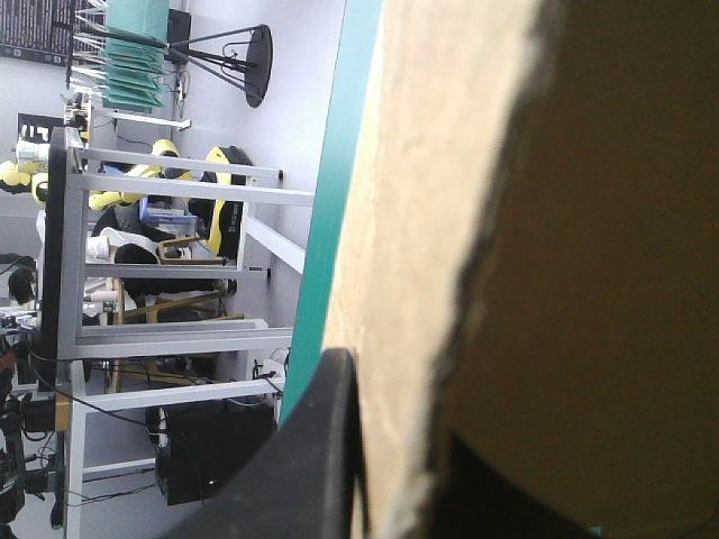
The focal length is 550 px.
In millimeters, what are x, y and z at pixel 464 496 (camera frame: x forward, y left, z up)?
(66, -13, -30)

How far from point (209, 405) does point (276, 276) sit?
1.034 meters

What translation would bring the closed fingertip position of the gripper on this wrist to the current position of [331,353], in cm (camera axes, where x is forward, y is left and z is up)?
(-0.7, 0.6, 0.9)

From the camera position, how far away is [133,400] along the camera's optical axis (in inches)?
86.64

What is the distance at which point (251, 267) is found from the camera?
382.7 centimetres

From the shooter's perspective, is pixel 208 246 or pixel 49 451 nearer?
pixel 49 451

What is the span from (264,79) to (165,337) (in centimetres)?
202.2

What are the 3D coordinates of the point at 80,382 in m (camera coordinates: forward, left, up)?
(2.196, 1.076, -0.551)

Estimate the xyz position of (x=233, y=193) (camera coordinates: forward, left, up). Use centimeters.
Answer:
(238.5, 52.5, 20.8)

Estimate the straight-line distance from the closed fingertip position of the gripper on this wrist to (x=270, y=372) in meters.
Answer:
2.855

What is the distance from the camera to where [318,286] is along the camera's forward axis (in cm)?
59.9

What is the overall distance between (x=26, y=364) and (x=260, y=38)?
2609 millimetres

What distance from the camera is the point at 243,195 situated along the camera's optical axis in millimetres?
2430

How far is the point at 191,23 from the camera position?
15.700ft

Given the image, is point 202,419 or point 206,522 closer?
point 206,522

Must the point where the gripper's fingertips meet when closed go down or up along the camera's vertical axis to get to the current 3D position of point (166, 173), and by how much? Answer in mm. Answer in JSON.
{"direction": "up", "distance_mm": 494}

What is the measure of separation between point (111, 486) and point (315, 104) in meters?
2.227

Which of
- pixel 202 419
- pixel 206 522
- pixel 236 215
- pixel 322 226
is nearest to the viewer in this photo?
pixel 206 522

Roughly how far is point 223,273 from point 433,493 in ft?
12.290

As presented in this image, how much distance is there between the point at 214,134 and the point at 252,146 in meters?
0.973

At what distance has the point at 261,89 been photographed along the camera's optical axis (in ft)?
12.327

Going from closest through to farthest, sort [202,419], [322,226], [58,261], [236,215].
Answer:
[322,226], [58,261], [202,419], [236,215]

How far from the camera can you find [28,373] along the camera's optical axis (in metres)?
2.073

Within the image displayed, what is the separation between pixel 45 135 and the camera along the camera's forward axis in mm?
3011

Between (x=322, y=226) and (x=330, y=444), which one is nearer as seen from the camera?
(x=330, y=444)

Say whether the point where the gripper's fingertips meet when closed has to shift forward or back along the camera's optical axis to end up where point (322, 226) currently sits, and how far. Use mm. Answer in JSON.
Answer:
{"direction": "forward", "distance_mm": 479}

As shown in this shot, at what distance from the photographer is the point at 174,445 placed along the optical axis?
2.542 meters
